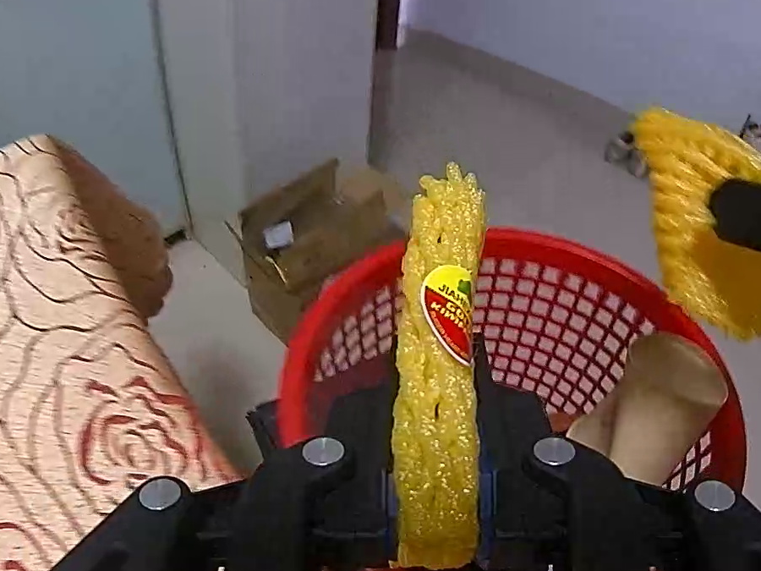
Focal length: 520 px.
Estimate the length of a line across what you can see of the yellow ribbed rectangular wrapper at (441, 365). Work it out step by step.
True span: about 1.2 cm
Edge pixels: (396, 364), (469, 366)
Span in pixels = sqrt((469 - 396)^2 + (366 - 364)^2) = 73 px
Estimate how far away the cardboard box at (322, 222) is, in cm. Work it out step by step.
True span: about 35.0 cm
Edge pixels: (248, 289), (380, 172)
Span in pixels = sqrt((380 - 248)^2 + (289 - 172)^2) = 176 px
Distance from the camera = focal length * true span / span in pixels = 520 * 35.0 / 176 = 103.4 cm
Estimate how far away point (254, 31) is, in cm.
74.5
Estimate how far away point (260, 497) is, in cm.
6.5
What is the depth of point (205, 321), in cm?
102.5
